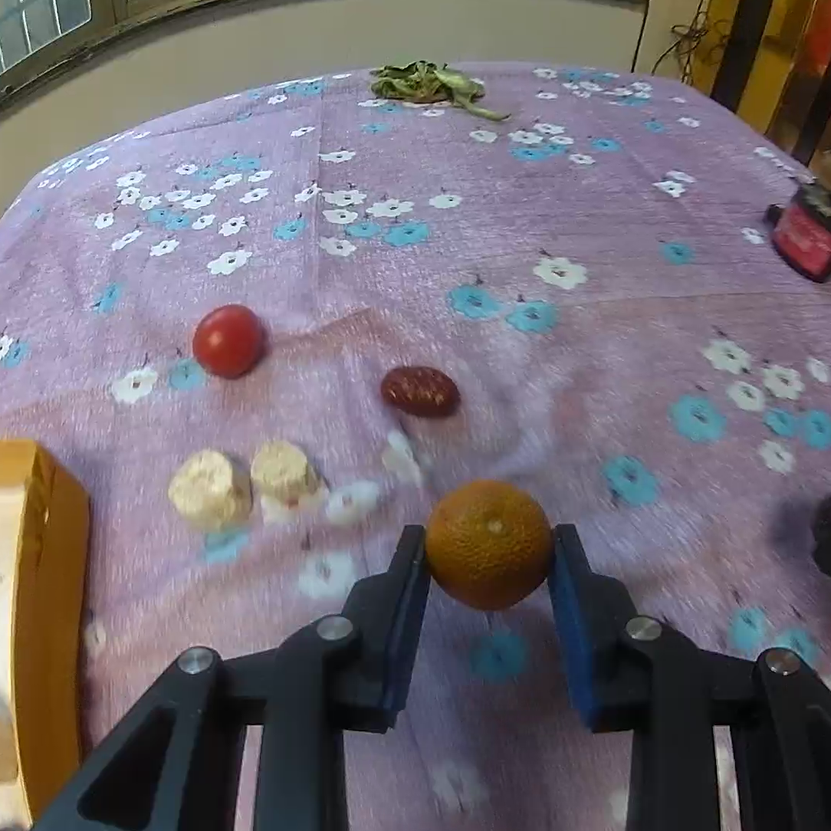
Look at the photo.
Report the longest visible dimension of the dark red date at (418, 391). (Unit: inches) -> 1.2 inches
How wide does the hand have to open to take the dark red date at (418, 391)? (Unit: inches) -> 0.8 inches
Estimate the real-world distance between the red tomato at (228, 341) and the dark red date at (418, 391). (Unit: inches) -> 3.3 inches
